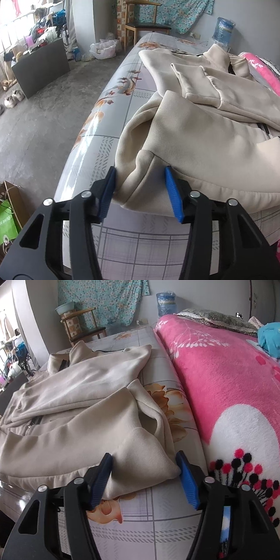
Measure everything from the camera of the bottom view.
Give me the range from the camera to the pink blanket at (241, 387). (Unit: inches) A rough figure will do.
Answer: Approx. 6 in.
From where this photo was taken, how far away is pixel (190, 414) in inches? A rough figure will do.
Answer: Approx. 7 in.
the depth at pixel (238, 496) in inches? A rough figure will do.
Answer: Approx. 2 in.
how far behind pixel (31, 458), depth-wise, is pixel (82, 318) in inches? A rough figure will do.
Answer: Approx. 50 in.
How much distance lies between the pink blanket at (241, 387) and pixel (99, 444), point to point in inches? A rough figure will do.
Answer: Approx. 8 in.
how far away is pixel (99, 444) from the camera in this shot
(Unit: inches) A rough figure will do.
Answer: Approx. 6 in.
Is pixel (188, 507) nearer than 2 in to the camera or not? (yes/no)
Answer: No.
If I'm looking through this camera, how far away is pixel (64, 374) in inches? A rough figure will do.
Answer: Approx. 12 in.
